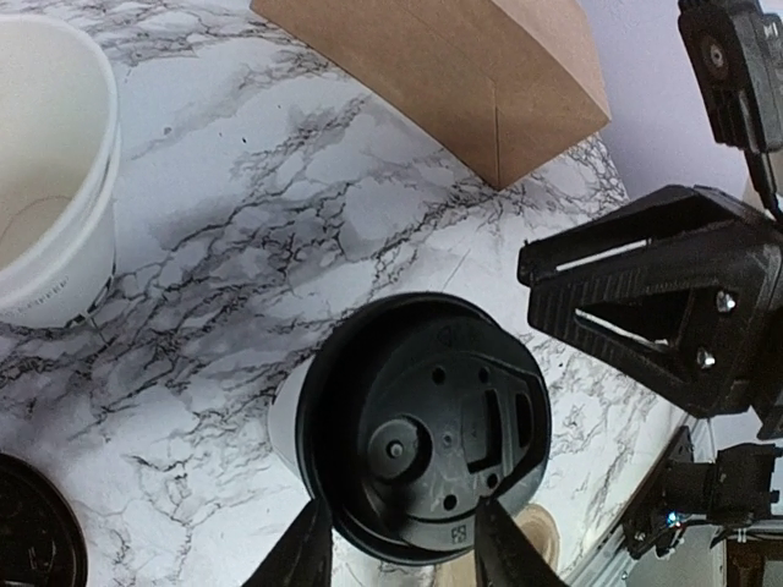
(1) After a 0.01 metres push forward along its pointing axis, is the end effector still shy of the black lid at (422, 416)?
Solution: yes
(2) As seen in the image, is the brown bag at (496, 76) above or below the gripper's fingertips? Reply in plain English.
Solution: In the image, the brown bag at (496, 76) is above the gripper's fingertips.
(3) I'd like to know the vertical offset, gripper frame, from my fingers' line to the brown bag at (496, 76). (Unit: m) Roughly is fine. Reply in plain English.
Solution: Offset is 0.12 metres up.
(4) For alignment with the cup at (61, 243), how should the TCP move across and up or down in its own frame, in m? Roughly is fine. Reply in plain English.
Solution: Needs 0.08 metres to the left and 0.07 metres up to point at the cup at (61, 243).
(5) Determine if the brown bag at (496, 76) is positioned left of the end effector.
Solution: no
